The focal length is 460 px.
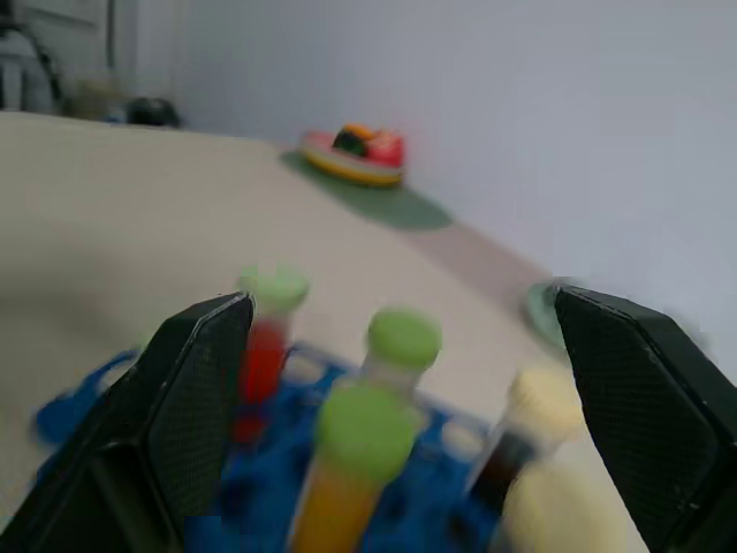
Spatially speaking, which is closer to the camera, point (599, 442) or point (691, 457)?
point (691, 457)

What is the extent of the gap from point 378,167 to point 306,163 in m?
0.14

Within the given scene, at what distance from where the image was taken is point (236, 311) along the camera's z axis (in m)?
0.09

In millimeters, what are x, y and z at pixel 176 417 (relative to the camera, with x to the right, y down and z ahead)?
(-26, 20, 63)

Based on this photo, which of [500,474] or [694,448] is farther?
[500,474]

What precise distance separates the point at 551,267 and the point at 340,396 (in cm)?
59.0

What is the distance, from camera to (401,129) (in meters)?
0.82

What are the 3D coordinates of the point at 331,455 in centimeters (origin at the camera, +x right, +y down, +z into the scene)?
(-1.1, 5.7, 14.3)

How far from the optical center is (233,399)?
8.5 cm

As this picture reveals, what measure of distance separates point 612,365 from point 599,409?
0.01m

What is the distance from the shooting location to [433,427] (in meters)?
0.26

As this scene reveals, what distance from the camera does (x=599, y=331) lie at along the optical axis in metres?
0.08

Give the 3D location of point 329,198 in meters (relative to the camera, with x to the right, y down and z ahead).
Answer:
(-0.054, -0.119, 0.705)

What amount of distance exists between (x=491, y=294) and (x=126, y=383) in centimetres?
51.6

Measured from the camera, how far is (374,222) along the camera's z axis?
659 mm

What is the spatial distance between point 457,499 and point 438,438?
0.04 m

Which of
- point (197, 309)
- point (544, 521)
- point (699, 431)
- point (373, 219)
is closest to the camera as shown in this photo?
point (699, 431)

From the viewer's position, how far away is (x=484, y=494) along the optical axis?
0.22 meters

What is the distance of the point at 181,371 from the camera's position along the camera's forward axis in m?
0.07

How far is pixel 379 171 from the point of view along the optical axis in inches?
30.79

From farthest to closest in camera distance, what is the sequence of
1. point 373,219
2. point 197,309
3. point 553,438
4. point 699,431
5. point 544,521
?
point 373,219, point 553,438, point 544,521, point 197,309, point 699,431

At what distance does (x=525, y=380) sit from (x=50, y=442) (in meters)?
0.21

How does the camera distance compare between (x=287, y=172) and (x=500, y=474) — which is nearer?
(x=500, y=474)
